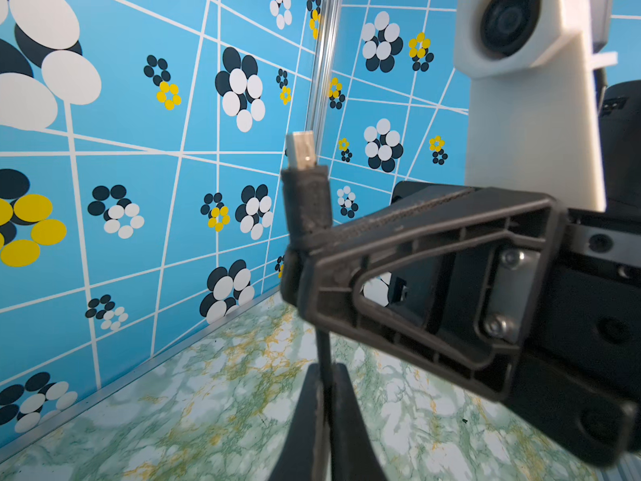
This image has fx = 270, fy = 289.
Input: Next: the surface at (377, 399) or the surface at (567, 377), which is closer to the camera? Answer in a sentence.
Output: Depth-wise, of the surface at (377, 399) and the surface at (567, 377), the nearer is the surface at (567, 377).
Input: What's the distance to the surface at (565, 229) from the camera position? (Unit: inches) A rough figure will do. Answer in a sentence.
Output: From where the picture was taken, the surface at (565, 229) is about 3 inches away.
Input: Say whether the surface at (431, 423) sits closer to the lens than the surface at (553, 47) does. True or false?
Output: False
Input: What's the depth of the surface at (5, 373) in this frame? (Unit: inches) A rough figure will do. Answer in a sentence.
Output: The picture puts the surface at (5, 373) at a depth of 14 inches.
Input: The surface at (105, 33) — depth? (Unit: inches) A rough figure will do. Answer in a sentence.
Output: The range from the camera to the surface at (105, 33) is 13 inches.
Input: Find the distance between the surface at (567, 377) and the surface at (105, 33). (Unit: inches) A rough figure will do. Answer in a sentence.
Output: The surface at (567, 377) and the surface at (105, 33) are 20 inches apart.
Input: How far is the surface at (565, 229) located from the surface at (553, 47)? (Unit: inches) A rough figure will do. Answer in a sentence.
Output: Measured in 3D, the distance from the surface at (565, 229) to the surface at (553, 47) is 2 inches.
